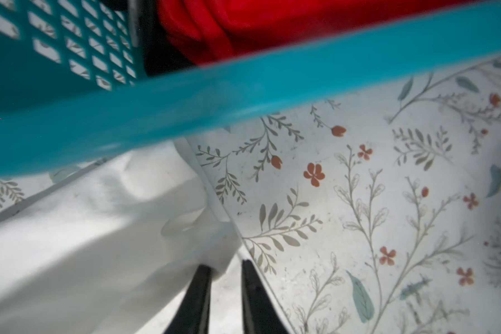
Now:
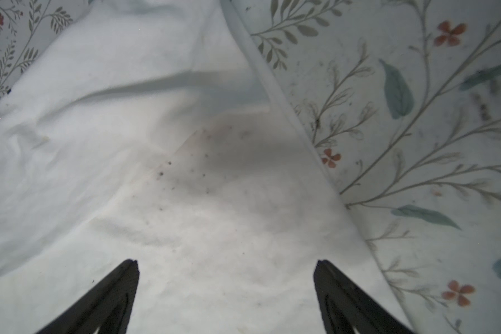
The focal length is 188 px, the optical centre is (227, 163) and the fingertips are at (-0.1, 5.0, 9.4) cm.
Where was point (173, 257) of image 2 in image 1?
out of view
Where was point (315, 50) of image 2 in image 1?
[298, 258]
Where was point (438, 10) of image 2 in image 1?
[378, 237]
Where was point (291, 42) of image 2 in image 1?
[278, 249]
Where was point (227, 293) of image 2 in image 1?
out of view
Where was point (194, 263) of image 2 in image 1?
out of view
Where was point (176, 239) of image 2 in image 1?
out of view
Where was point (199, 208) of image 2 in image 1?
out of view
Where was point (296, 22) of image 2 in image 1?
[282, 232]
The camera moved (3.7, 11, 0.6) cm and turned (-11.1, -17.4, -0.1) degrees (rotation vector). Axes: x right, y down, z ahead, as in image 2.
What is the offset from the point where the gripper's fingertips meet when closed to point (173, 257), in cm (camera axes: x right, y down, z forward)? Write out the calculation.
Match in image 1: out of view, so can't triangulate
Estimated depth ≈ 15.7 cm
Right of the camera ≈ -4.5 cm
Down from the camera ≈ 7.4 cm
Offset = (right, down, depth) - fingertips = (-4.5, 7.4, 15.7) - (-0.1, 5.0, 9.4) = (-4.4, 2.4, 6.3) cm
If I closed now, would that point be between the fingertips? no
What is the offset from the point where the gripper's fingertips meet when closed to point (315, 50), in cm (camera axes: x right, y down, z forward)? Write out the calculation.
Match in image 1: (298, 258)
Lens distortion: small
Corrected for the turn = (298, 258) rotated by (11.1, 17.4, 0.1) degrees = (364, 228)
Shift in y = 228 - 50 = 178 px
Pixels from centre = 228 - 163 = 65 px
Depth = (focal length · move down - pixels from centre · move ahead) / shift = (188 · 11 - 65 · 0.6) / 178 = (2068 - 39) / 178 = 2029 / 178 = 11.4 cm
Right of the camera ≈ 5.3 cm
Down from the camera ≈ -6.4 cm
Offset = (right, down, depth) - fingertips = (5.3, -6.4, 11.4) - (-0.1, 5.0, 9.4) = (5.4, -11.4, 2.0) cm
If I closed now, would that point be between the fingertips? no
